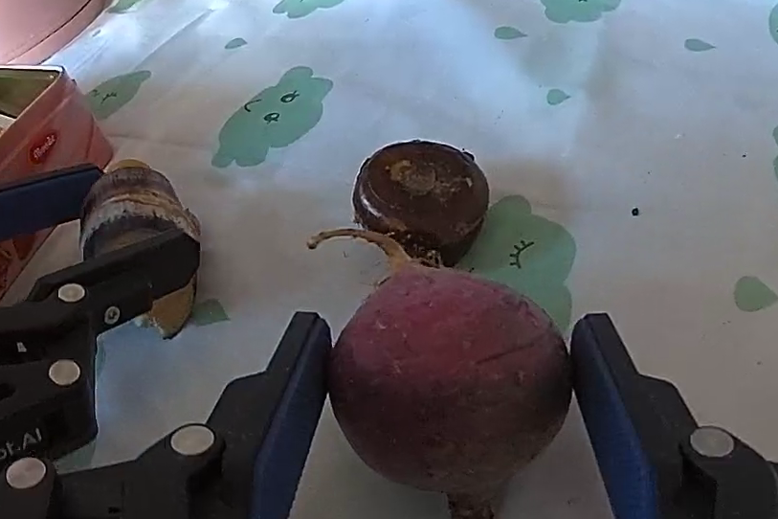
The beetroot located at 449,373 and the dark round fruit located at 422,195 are 8 cm apart.
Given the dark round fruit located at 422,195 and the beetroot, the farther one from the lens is the dark round fruit.
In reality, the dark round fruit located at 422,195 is 4 cm wide.
